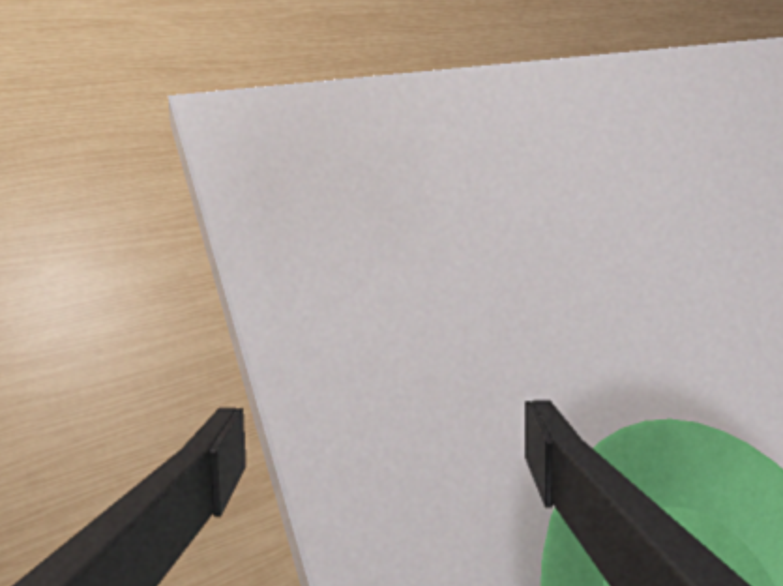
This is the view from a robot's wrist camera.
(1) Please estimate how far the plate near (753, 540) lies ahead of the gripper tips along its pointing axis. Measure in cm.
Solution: 11.2 centimeters
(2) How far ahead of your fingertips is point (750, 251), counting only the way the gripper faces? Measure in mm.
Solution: 249 millimeters
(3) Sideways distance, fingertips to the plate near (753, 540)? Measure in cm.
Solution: right 18.0 centimeters
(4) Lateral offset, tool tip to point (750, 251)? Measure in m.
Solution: right 0.252 meters
